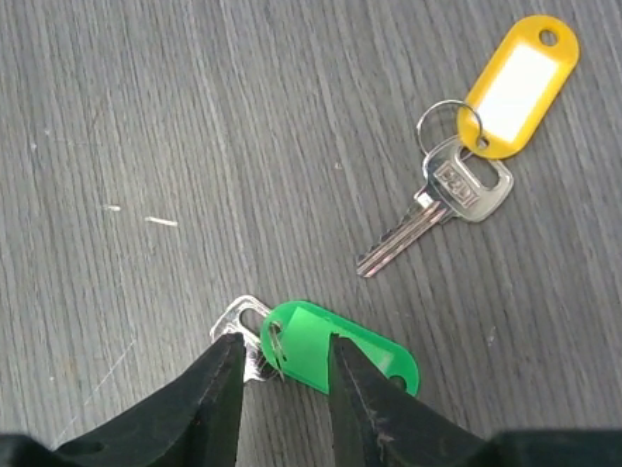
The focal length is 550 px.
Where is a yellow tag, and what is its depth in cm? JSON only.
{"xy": [532, 64], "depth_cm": 16.0}
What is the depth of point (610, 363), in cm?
15.6
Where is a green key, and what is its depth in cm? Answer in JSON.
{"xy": [297, 328], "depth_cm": 16.2}
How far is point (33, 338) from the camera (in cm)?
17.6
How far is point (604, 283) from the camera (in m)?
0.158
